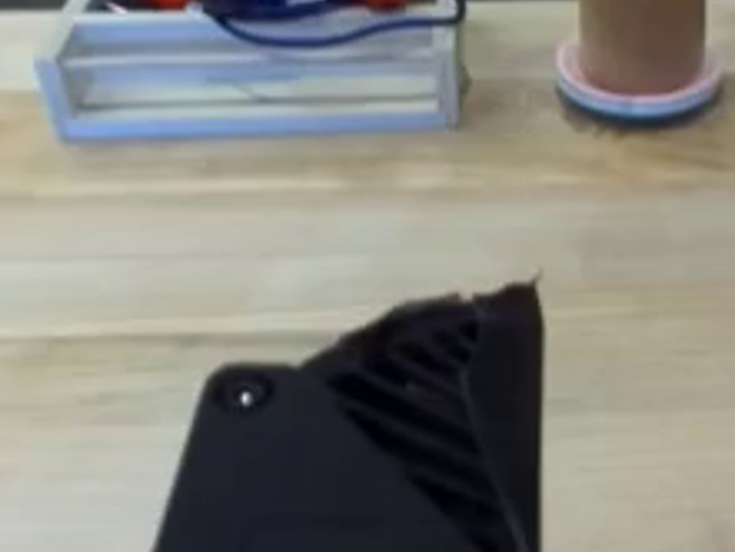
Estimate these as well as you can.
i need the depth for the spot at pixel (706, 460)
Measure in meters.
0.383 m.
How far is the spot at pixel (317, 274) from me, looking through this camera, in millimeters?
482 mm.
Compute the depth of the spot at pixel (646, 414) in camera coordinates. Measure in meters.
0.402 m.
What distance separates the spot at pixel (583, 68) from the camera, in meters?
0.555 m.
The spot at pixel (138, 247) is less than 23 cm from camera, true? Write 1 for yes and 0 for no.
0
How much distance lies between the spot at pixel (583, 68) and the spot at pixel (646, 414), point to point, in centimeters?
21.0 cm.
